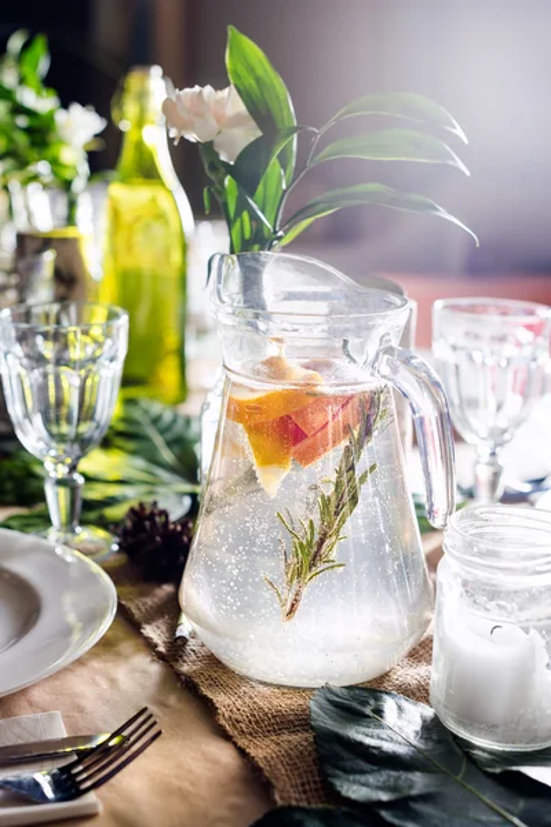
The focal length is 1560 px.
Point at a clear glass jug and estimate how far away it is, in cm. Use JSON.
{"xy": [313, 480], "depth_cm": 79.7}
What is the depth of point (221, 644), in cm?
82.5
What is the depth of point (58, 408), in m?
1.033
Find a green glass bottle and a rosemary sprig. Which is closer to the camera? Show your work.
Green glass bottle: at (146, 243), depth: about 145.7 cm
Rosemary sprig: at (328, 521), depth: about 79.9 cm
Comparison: 79.9 < 145.7
Closer: rosemary sprig
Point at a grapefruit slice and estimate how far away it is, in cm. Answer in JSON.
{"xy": [272, 399], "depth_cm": 80.0}
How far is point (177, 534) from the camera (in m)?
0.991
